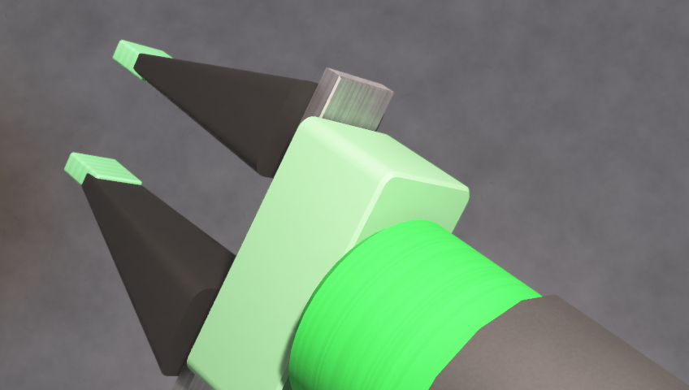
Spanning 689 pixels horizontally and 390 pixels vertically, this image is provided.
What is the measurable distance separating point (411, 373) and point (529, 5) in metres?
1.349

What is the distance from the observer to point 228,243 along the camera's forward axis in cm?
146.2

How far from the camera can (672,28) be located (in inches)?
60.91

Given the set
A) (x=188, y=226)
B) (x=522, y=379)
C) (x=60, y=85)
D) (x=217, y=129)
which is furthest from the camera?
(x=60, y=85)

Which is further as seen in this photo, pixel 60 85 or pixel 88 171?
pixel 60 85

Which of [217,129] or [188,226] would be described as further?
[188,226]

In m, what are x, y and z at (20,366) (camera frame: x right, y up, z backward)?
(-0.386, -0.204, -1.418)

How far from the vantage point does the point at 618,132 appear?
1505mm

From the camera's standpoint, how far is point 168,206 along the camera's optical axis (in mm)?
365

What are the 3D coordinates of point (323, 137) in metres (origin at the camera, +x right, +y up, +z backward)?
(-0.005, 0.014, -0.293)

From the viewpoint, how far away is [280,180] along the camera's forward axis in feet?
0.982

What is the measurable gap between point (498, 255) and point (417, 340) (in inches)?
47.61

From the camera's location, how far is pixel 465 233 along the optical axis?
4.808 feet

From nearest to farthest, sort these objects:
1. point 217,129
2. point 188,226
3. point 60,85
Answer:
point 217,129 < point 188,226 < point 60,85

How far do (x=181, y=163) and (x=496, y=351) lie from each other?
49.84 inches

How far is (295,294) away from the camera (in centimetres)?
29.2

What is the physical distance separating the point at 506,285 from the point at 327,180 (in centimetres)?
5.1

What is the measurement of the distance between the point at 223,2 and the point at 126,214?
1246 mm

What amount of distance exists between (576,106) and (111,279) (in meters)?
0.621

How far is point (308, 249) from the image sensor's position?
291mm

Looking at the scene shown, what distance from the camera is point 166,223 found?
350mm

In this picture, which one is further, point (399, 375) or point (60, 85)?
point (60, 85)

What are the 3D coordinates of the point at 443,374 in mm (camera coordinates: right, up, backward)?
(21, -38, -253)
